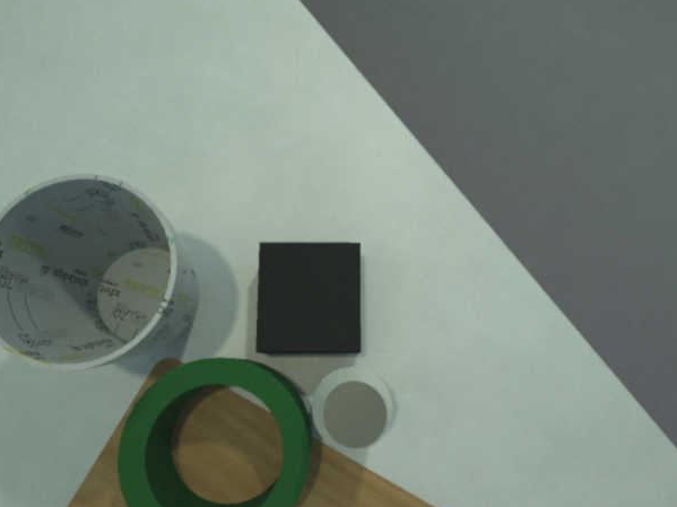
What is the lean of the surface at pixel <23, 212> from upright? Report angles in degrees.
2

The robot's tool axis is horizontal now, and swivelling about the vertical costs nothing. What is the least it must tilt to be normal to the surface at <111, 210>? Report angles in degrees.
7

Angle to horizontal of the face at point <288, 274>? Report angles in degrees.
0

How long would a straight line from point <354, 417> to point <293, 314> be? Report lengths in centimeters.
9.1

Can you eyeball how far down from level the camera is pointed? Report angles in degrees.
78

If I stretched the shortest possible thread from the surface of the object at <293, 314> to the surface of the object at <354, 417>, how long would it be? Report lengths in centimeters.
0.9

